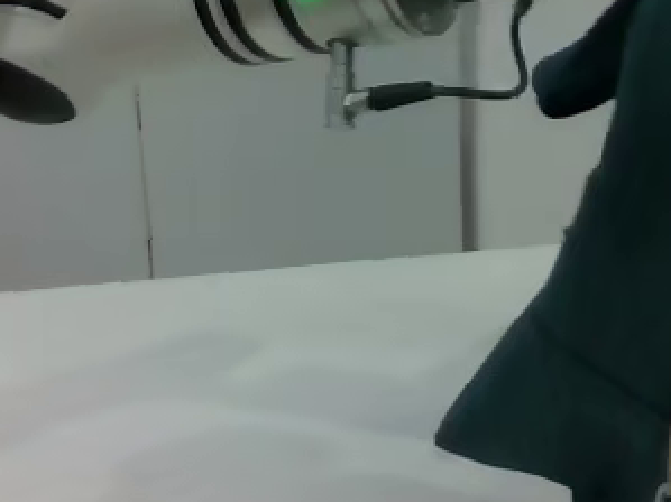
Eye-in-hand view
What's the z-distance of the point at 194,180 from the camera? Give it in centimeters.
roughly 142.4 centimeters
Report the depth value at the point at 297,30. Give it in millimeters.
roughly 503 millimeters
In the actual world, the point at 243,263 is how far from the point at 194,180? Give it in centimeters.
roughly 10.9 centimeters
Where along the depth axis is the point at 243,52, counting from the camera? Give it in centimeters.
roughly 52.3 centimeters
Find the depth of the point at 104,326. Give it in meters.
roughly 0.726 meters
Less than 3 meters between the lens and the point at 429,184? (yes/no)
yes
